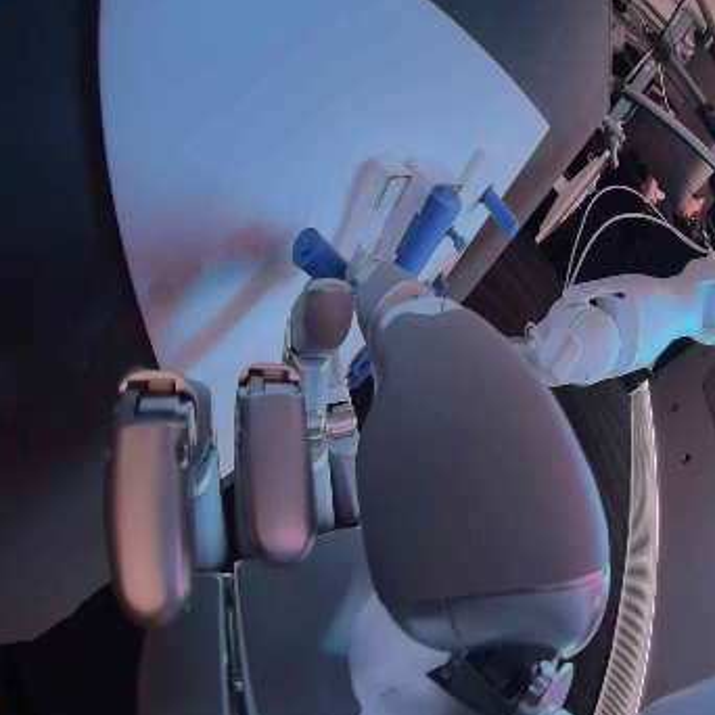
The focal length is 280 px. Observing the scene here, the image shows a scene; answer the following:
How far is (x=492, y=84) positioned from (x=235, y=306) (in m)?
0.192

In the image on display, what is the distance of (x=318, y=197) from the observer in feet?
0.413

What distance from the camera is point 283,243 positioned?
13.2cm

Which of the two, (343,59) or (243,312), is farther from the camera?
(243,312)

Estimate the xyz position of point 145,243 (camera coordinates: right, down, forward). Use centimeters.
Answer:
(-7.3, -3.1, 7.9)

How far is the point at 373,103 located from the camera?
10.4cm

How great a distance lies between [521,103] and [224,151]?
0.234 m

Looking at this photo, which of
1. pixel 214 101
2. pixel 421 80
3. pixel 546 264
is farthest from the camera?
pixel 546 264

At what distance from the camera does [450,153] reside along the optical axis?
0.169 meters

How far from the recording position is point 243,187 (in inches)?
3.72

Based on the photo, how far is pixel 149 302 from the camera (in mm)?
95

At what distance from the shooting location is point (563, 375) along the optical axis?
0.990 ft

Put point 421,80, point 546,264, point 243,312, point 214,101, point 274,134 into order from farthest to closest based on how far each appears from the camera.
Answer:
point 546,264, point 243,312, point 421,80, point 274,134, point 214,101

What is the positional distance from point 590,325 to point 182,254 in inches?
15.96

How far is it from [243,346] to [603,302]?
42.9 centimetres

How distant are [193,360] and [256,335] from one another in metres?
0.042

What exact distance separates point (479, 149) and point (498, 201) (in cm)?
6.4

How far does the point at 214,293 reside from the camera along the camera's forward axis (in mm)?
121

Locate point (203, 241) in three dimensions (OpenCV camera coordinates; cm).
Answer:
(-6.0, -3.6, 9.8)

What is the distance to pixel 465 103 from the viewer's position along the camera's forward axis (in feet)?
0.452

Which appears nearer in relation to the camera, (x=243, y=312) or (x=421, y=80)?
(x=421, y=80)

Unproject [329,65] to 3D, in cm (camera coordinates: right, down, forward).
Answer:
(-1.1, -8.3, 8.0)

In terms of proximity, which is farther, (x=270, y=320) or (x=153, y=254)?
(x=270, y=320)
